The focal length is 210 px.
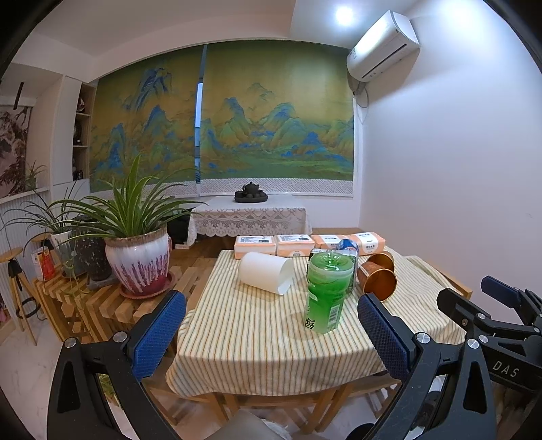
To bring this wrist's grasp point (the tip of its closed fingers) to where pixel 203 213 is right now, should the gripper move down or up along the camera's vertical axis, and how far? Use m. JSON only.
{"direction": "up", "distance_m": 0.133}

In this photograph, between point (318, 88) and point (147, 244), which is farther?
point (318, 88)

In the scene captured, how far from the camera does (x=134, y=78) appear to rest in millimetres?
1445

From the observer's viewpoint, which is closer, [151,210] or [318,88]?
[151,210]

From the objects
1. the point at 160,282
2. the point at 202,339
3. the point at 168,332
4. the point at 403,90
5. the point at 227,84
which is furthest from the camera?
the point at 227,84

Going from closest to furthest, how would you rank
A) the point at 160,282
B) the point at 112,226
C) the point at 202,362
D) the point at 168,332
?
the point at 168,332
the point at 202,362
the point at 112,226
the point at 160,282

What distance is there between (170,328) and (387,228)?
1.71 m

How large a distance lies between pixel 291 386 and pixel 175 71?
2.44m

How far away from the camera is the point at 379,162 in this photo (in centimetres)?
154.7

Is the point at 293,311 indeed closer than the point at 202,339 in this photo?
No

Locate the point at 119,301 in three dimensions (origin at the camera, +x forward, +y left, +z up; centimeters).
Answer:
(36.1, 34.8, -16.5)

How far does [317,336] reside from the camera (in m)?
0.29

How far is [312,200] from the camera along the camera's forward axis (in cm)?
195.9

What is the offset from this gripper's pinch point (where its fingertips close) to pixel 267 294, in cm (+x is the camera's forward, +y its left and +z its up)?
(27.7, 0.8, -9.7)

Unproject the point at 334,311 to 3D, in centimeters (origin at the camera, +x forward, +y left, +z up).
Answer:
(28.6, -9.5, -12.3)

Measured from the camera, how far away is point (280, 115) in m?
1.71

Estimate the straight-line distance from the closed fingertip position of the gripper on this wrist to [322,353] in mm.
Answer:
202

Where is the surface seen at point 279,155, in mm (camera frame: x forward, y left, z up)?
(1825, -78, 683)

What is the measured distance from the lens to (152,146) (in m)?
1.70

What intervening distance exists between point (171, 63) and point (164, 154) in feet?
3.37

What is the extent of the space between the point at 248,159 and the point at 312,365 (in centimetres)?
180.5

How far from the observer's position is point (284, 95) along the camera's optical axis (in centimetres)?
165.3

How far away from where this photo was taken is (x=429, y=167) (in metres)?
0.94

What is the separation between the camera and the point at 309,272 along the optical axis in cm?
28.7

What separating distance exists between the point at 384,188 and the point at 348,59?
4.176 ft

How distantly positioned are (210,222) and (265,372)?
1.11 m

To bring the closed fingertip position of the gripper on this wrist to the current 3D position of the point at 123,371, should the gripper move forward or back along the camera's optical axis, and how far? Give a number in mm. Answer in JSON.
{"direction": "back", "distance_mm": 85}
